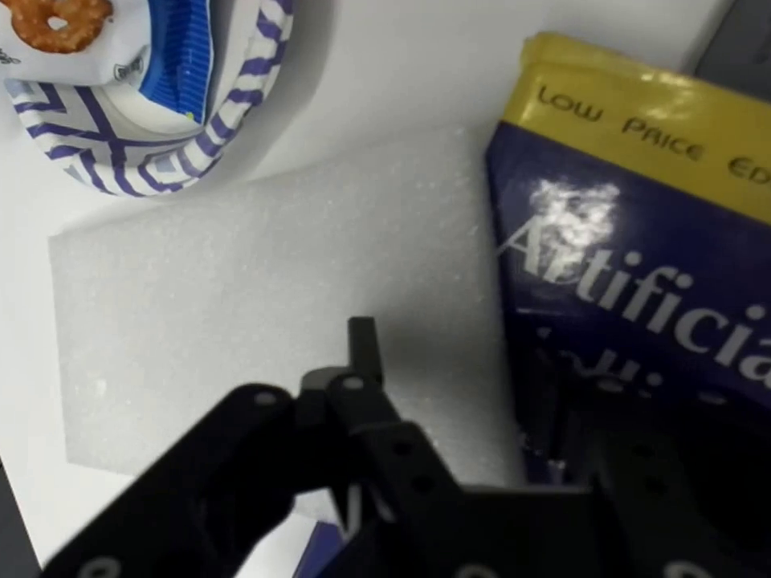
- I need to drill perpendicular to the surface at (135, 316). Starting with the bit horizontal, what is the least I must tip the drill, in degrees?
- 77 deg
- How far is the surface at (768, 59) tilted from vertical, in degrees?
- 89 deg
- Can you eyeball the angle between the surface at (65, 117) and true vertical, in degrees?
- 25 deg
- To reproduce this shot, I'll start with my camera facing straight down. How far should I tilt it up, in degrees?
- 23 deg
